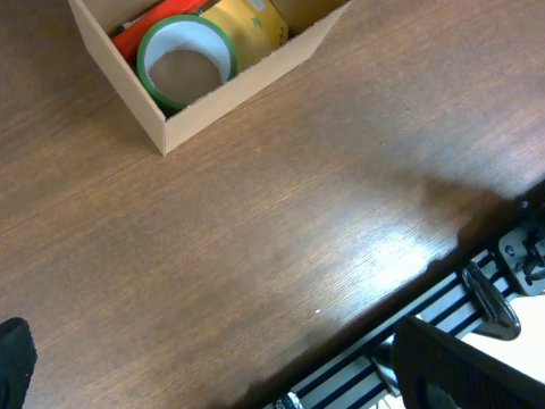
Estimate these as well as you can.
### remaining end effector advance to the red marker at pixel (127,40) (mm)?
304 millimeters

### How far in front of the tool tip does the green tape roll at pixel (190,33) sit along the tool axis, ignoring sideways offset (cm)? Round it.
32 centimeters

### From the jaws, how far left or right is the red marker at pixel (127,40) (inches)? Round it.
3 inches left

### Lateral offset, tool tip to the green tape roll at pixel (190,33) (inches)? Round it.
1 inch left

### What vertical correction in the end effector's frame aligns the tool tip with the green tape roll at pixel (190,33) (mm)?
65 millimeters up

